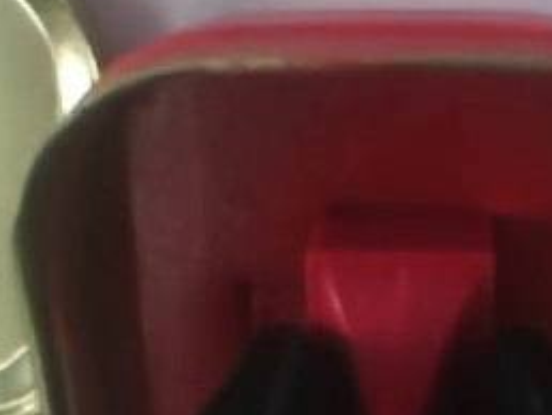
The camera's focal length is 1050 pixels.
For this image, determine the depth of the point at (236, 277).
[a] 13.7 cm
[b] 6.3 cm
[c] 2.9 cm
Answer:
a
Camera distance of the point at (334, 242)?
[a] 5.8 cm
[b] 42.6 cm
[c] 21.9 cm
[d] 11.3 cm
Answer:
d
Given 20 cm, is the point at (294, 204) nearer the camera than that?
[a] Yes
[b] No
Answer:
a
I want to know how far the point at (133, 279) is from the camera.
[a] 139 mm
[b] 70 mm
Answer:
a
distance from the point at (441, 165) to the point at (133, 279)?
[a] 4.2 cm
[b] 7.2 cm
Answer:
a
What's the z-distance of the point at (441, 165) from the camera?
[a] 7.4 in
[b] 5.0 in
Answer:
b
